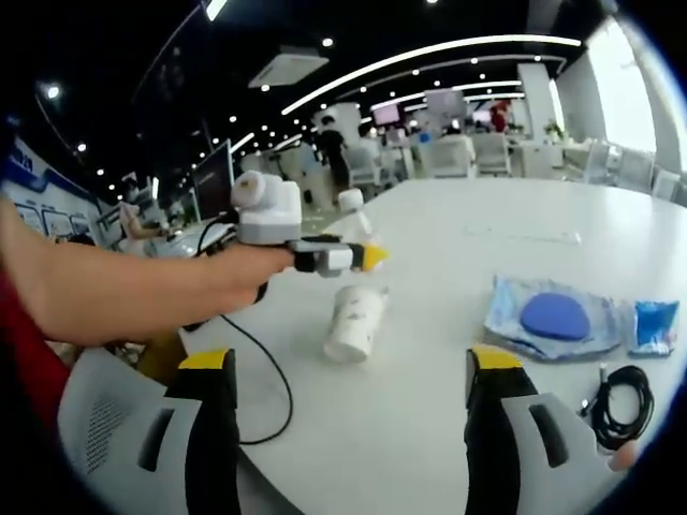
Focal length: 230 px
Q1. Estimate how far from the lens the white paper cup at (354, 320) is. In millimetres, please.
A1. 256mm.

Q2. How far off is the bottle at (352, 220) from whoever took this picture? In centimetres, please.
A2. 31.3cm.

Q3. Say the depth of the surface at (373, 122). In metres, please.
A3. 3.175m.

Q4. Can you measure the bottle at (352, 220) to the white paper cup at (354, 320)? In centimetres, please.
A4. 13.5cm.

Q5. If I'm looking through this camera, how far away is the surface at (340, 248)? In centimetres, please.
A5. 24.3cm.

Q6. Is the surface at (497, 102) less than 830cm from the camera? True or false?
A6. True.

